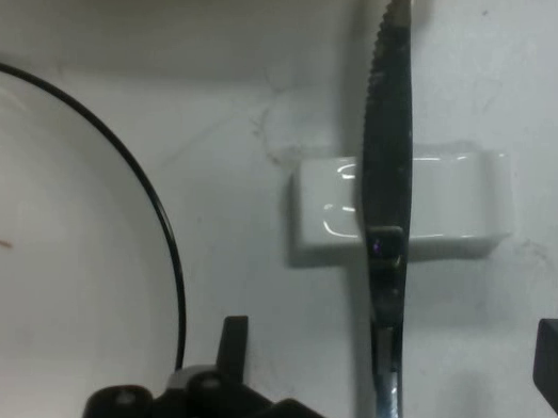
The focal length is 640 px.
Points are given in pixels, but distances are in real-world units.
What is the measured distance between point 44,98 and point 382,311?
13.3 cm

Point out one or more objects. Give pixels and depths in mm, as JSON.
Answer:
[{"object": "knife", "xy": [385, 209], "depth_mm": 211}]

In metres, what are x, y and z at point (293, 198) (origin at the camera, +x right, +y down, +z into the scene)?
(0.005, -0.003, 0.221)

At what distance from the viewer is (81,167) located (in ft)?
0.731

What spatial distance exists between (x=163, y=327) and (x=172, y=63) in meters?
0.096

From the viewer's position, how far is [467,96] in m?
0.236

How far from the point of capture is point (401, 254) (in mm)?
212

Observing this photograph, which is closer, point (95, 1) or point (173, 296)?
point (173, 296)

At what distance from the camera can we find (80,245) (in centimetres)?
22.3

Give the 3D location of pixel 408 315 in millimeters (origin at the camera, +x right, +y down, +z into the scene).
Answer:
(45, 37, 222)

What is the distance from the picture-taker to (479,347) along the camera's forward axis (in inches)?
8.68

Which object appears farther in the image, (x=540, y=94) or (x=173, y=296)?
(x=540, y=94)

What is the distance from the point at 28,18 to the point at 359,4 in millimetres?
122

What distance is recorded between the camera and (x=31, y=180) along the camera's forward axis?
22.6cm

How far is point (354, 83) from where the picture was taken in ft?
0.777

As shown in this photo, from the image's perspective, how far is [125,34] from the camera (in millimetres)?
241

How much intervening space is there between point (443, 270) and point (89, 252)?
4.83 inches
